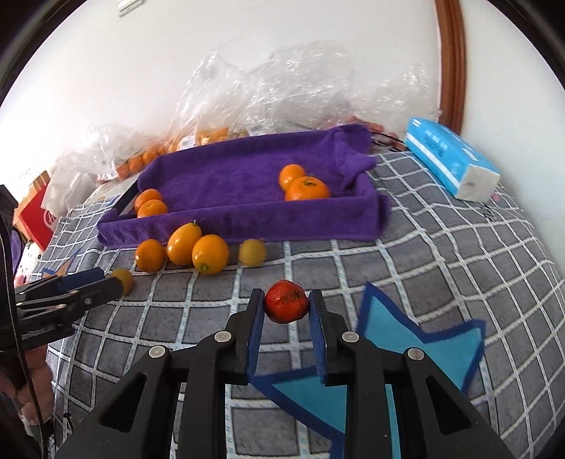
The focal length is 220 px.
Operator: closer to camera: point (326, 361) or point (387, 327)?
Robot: point (326, 361)
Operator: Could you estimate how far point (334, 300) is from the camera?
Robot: 15.1cm
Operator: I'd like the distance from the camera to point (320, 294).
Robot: 10.8cm
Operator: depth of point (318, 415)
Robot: 9.0cm
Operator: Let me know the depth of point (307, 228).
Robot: 18.9cm
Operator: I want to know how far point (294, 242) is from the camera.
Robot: 19.7cm
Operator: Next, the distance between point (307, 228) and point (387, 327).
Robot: 10.5cm
